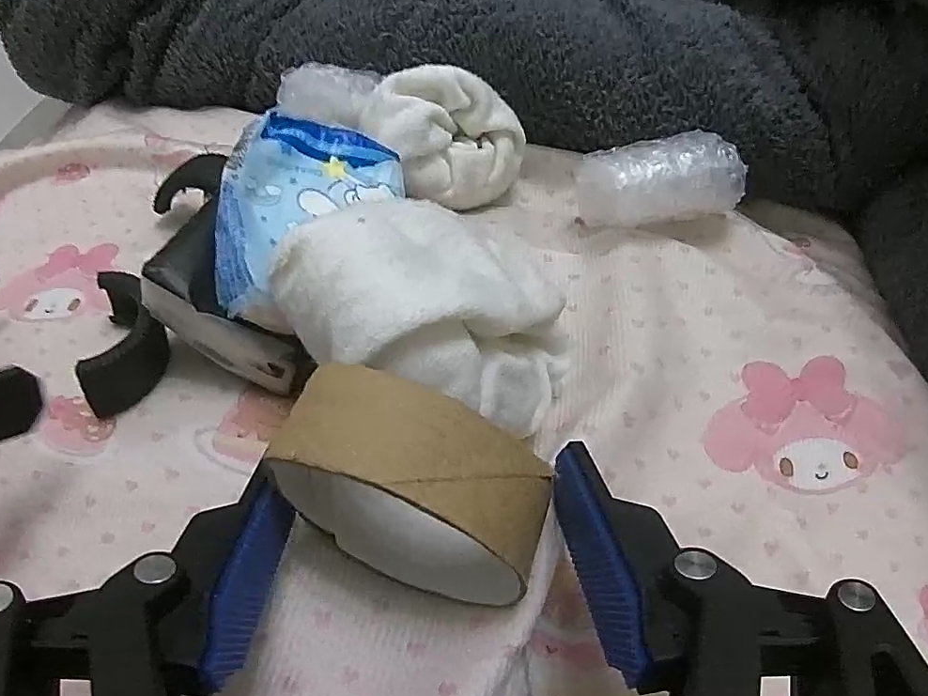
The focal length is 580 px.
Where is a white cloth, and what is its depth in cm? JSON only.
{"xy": [396, 287], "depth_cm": 11.6}
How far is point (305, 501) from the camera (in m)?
0.107
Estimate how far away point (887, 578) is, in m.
0.102
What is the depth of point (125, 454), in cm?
14.1
